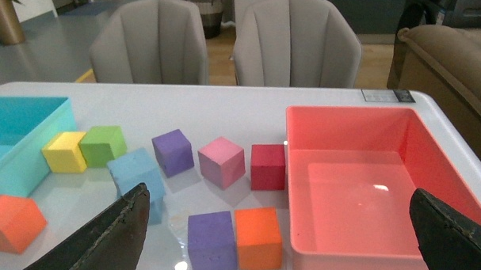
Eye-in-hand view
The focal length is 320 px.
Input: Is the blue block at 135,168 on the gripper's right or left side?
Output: left
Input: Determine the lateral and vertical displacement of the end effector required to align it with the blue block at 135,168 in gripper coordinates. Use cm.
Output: left: 19.4cm; down: 23.2cm
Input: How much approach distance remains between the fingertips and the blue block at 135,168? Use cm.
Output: about 31.5cm
